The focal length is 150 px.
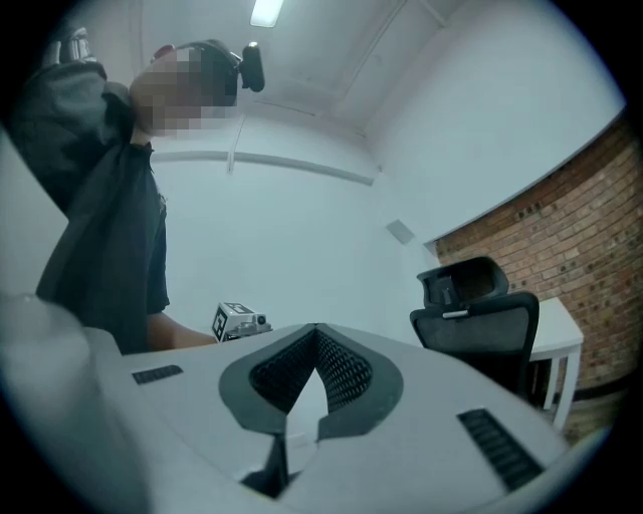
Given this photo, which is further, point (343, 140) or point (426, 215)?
point (343, 140)

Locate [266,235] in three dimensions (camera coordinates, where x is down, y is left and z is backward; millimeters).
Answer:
(-105, 303, -840)

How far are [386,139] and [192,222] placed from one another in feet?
6.417

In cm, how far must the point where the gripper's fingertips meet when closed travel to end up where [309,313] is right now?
72.0

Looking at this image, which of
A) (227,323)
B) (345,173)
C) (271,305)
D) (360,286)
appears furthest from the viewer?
(345,173)

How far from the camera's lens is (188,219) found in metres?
0.691

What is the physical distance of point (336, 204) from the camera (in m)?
1.115

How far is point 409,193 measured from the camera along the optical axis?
4.023 ft

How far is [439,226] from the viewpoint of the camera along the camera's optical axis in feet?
3.290

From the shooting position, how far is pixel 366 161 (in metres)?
1.466

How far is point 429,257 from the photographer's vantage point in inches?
43.53

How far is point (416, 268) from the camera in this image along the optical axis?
111.4 centimetres

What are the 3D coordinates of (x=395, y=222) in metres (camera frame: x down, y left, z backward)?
(-0.262, -0.631, -1.182)

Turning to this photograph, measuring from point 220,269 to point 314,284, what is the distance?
1.664ft

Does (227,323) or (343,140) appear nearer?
(227,323)

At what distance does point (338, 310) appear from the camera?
830 mm

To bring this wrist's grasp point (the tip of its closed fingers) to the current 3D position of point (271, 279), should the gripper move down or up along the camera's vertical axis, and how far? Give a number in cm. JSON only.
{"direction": "down", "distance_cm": 8.2}

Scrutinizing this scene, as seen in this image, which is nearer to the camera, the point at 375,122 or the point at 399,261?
the point at 399,261

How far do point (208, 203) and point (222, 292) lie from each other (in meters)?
0.535

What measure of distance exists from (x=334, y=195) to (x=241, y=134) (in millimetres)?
954

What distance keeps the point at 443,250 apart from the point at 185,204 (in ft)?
6.212

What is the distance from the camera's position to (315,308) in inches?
31.28

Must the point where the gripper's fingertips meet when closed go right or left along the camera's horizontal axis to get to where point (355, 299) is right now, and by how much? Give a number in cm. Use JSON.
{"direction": "right", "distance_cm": 22.2}

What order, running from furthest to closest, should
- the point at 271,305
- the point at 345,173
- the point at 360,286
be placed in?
1. the point at 345,173
2. the point at 360,286
3. the point at 271,305

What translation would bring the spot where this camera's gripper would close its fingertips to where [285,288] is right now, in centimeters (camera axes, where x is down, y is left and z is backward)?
(13.1, 17.2, -67.2)

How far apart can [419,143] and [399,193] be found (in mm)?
515

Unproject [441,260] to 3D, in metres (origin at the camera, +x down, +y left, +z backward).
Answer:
(0.058, -1.037, -1.094)
